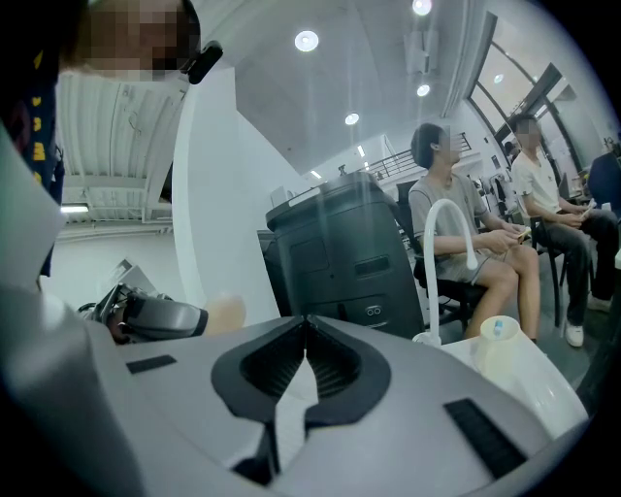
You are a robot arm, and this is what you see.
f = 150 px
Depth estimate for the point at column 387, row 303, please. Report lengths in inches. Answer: Approx. 18.0 inches.
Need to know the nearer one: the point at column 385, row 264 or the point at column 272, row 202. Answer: The point at column 385, row 264.
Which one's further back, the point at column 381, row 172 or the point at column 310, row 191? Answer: The point at column 381, row 172.
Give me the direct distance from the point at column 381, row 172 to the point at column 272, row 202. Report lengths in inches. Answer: Approx. 195.4 inches.
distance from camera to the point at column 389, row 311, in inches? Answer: Approx. 17.9 inches.
